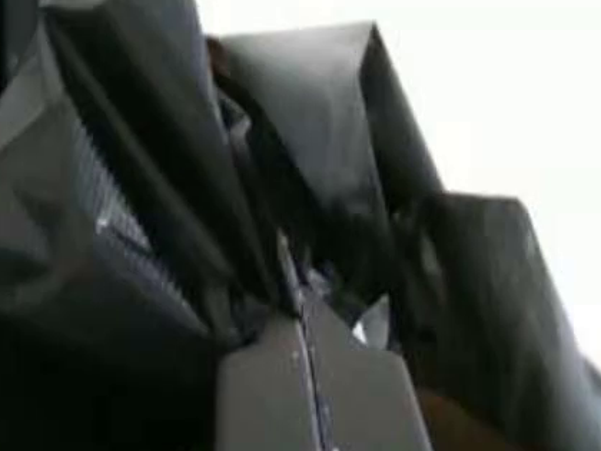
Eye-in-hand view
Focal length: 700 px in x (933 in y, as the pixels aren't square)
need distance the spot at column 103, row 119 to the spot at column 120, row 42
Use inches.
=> Roughly 0.6 in.
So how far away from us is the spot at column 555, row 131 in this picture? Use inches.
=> The depth is 26.9 in.
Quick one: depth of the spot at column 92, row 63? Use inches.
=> It's 7.1 in away.
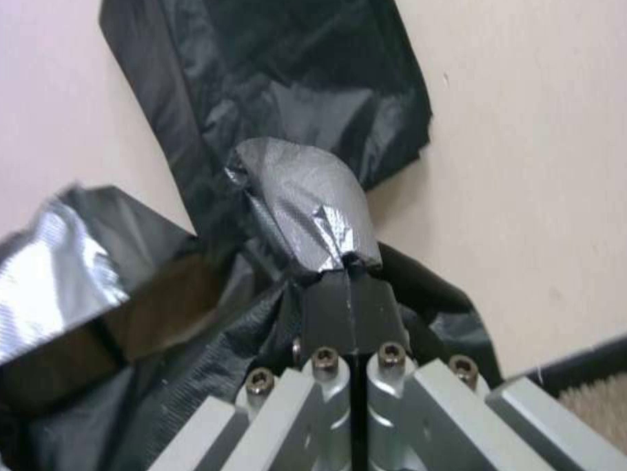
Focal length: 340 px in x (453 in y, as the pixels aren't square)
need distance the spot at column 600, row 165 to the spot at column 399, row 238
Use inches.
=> Roughly 10.1 in.
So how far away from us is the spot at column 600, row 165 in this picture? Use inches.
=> The depth is 16.2 in.
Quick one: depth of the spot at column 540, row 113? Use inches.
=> It's 15.8 in away.
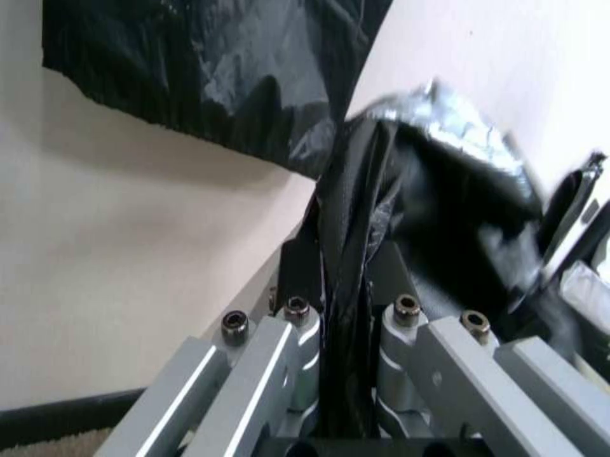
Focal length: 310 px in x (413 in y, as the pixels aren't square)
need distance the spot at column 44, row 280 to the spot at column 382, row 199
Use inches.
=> Roughly 14.3 in.
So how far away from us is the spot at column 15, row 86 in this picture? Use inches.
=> The depth is 9.5 in.
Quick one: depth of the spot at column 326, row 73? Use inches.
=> It's 13.2 in away.
